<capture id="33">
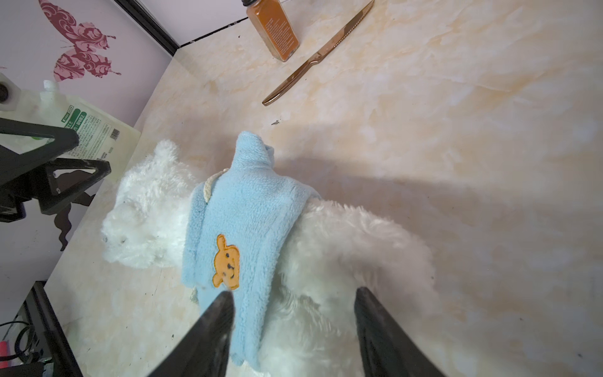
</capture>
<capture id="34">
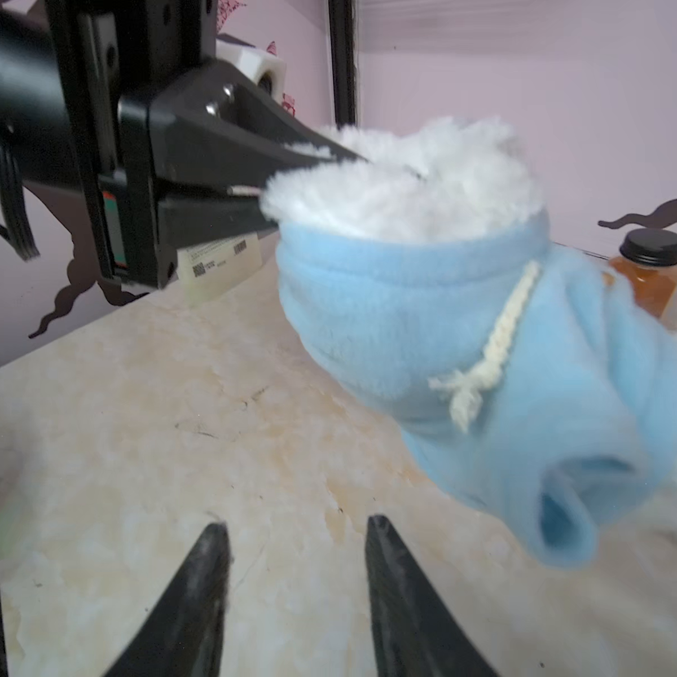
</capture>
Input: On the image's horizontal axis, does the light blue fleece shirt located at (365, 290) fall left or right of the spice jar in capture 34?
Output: left
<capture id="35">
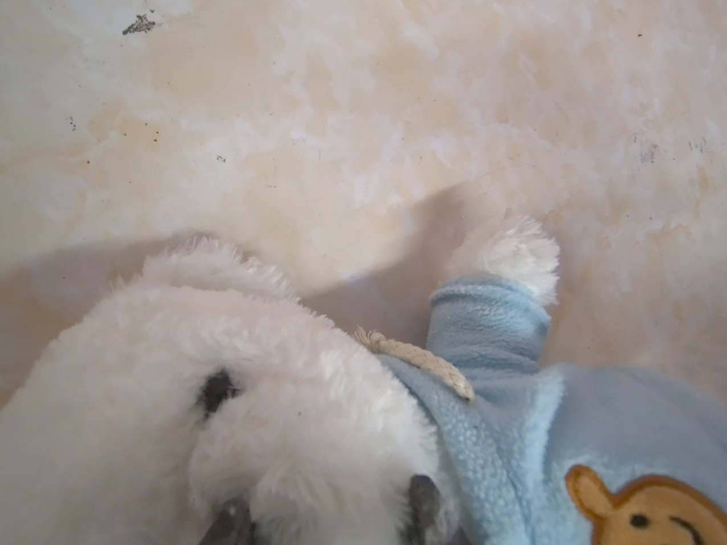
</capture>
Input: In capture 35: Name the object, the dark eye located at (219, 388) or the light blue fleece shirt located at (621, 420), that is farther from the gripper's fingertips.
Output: light blue fleece shirt
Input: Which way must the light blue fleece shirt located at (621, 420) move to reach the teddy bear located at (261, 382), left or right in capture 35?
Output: left
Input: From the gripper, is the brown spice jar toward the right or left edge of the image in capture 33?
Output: left
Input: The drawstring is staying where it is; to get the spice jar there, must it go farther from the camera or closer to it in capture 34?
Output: closer
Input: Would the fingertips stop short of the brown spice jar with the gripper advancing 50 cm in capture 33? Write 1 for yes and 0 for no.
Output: 0
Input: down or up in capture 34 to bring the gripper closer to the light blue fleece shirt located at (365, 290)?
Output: up
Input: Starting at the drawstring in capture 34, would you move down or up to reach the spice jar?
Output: up
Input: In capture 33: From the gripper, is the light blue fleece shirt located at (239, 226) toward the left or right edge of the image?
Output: left
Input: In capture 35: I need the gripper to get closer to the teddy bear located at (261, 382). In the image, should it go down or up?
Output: up
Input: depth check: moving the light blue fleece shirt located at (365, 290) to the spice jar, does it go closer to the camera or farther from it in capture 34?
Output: farther
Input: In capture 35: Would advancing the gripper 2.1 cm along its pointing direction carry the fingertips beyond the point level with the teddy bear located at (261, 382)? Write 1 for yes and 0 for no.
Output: 1
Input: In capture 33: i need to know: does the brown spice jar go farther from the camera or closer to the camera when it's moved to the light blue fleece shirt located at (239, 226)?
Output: closer
